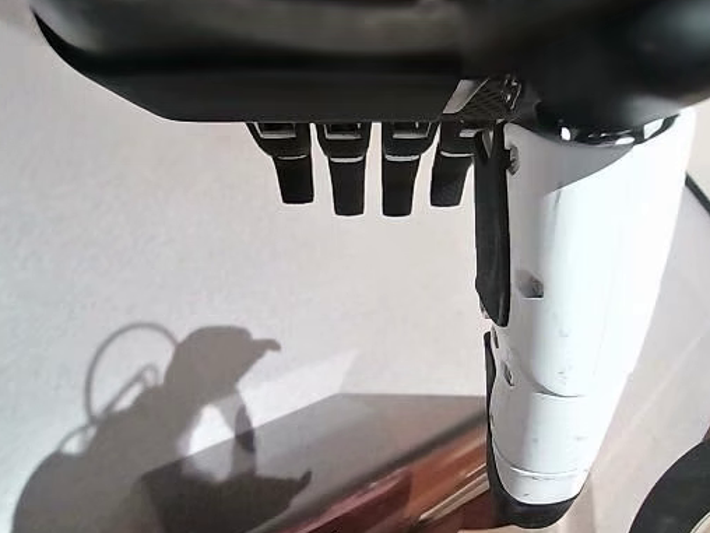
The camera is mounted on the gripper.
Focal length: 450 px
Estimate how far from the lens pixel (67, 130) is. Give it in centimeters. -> The z-distance from the camera to pixel (67, 130) is 56 centimeters.
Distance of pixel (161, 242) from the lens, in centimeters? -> Relative to the camera, pixel (161, 242) sits at a depth of 57 centimeters.
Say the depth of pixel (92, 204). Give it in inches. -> In this image, the depth of pixel (92, 204) is roughly 22 inches.
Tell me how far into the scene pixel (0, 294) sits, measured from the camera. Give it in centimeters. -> Looking through the camera, pixel (0, 294) is about 49 centimeters away.
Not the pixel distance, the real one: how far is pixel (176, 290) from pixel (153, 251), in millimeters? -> The distance of pixel (176, 290) from pixel (153, 251) is about 56 millimeters.
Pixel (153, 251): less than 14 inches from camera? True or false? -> False
